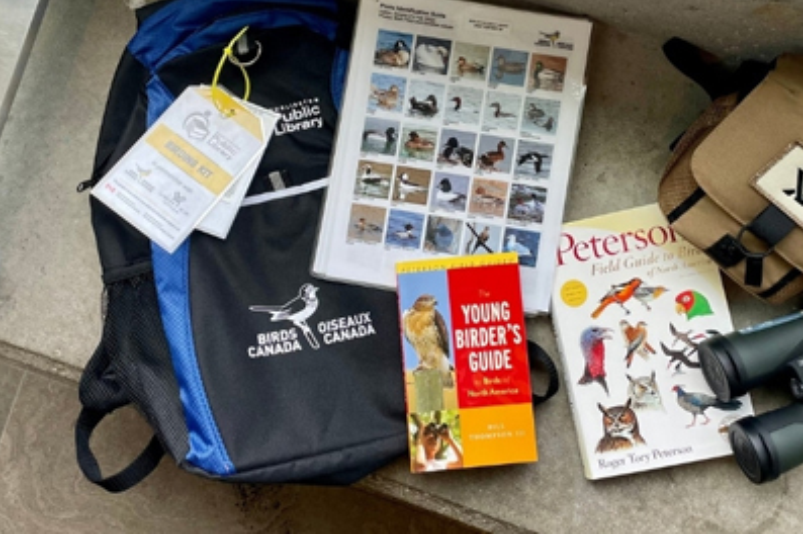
<question>Please work out how wide the library tag at <185, 164> is. (Unit: centimetres) Leave out the unit.</question>
<answer>8.1</answer>
<question>Report the depth value at the library tag at <185, 164>. (Unit: centimetres) Leave out the unit.</question>
<answer>99.5</answer>
<question>What would the library tag at <185, 164> measure tip to tip (centimetres)? Leave out the unit.</question>
<answer>13.4</answer>
